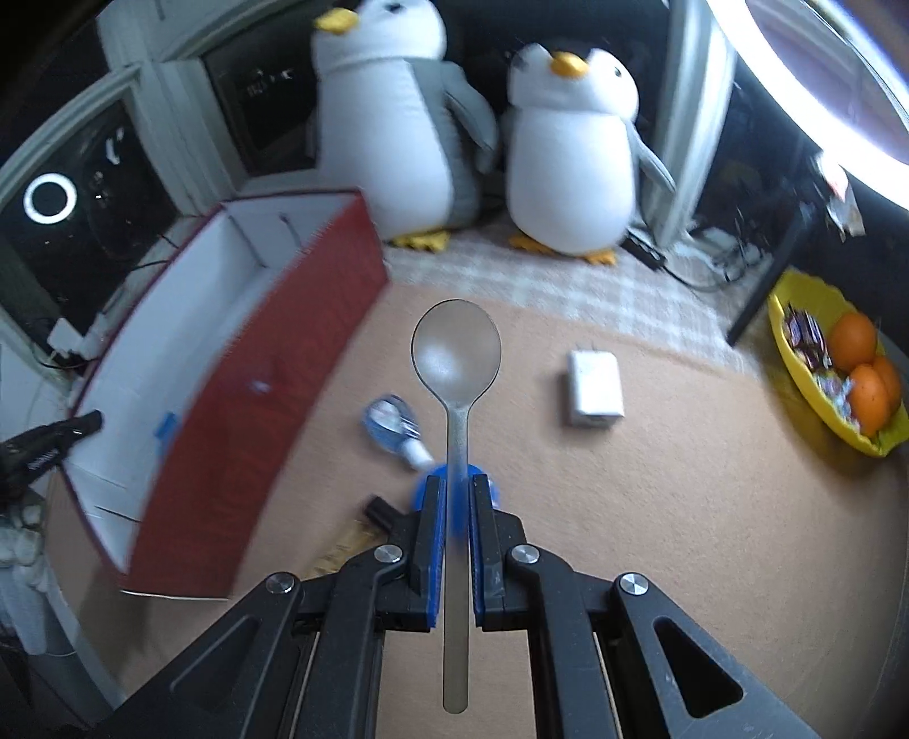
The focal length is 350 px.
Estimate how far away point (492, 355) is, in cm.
14.6
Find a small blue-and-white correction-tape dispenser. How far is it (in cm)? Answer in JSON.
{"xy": [395, 429], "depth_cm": 22.7}
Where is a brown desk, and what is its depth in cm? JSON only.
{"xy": [653, 511], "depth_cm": 20.0}
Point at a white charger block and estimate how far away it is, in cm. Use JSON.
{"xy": [593, 386], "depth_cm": 22.3}
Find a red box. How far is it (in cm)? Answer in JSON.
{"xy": [255, 398], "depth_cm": 19.3}
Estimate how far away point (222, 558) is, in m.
0.183
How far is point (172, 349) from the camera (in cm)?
27.1
